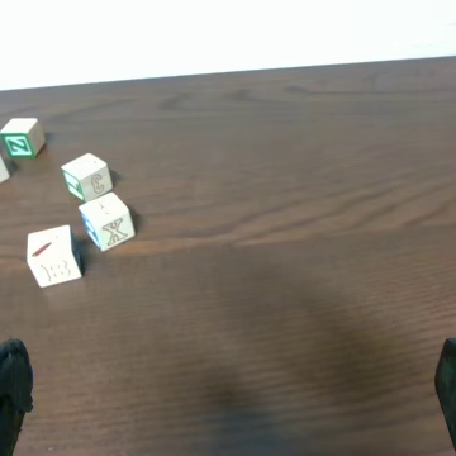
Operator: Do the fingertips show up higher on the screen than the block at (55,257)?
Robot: No.
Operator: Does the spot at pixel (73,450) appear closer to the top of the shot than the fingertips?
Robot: No.
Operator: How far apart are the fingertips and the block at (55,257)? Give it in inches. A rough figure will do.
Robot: Around 9 in, I'd say.
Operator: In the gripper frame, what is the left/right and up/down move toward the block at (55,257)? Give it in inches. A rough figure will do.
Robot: Go 5 in to the left and 3 in down.
